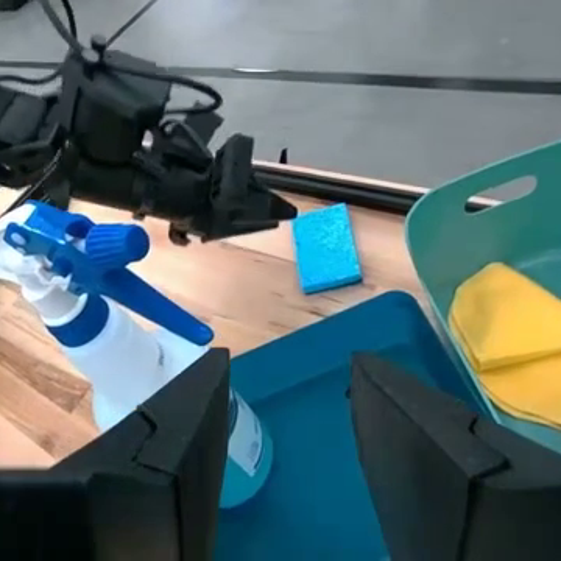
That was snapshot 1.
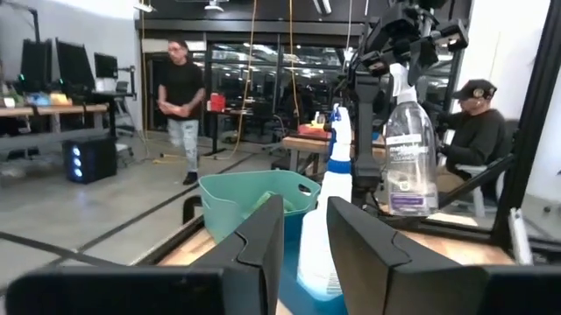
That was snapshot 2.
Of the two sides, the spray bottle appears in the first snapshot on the left.
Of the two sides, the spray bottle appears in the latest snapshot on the right.
